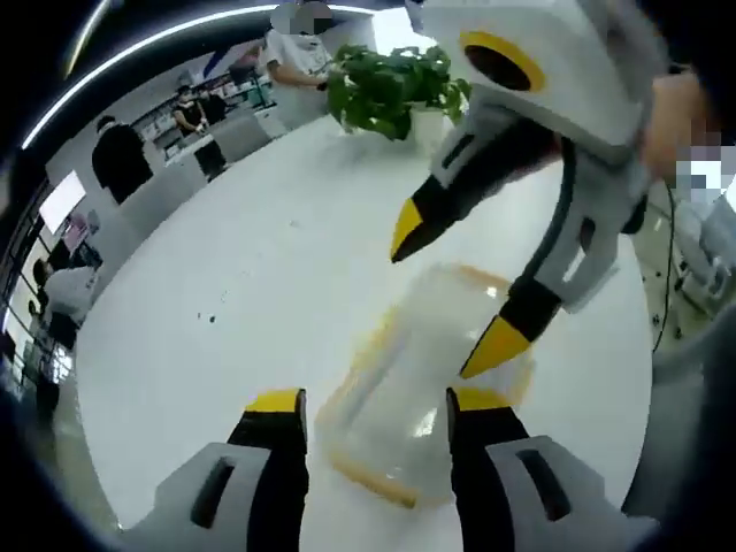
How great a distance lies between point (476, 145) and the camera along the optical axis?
11.1 cm

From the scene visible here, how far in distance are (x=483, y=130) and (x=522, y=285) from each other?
0.273 ft

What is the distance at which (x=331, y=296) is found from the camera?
0.941 feet

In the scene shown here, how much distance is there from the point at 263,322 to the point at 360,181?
0.330 meters

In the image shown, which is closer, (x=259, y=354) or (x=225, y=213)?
(x=259, y=354)

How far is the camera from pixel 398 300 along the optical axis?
271mm

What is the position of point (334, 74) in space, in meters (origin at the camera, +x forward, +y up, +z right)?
(0.405, 0.455, -0.094)

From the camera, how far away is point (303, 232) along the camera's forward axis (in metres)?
0.376

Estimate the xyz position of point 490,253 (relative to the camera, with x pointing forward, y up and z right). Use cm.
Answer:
(29.9, 2.9, 15.3)

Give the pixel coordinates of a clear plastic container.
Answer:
(420, 385)

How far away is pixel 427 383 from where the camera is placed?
207 millimetres

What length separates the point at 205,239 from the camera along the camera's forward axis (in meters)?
0.425

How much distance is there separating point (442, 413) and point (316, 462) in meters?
0.122

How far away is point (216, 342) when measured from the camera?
25.9 cm

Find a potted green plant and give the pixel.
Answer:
(392, 86)

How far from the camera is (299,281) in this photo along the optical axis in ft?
1.016

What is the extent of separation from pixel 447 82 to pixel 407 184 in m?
0.291

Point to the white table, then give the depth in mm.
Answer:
(253,276), 327 mm

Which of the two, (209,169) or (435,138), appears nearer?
(435,138)

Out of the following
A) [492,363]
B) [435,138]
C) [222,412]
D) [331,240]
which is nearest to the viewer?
[492,363]
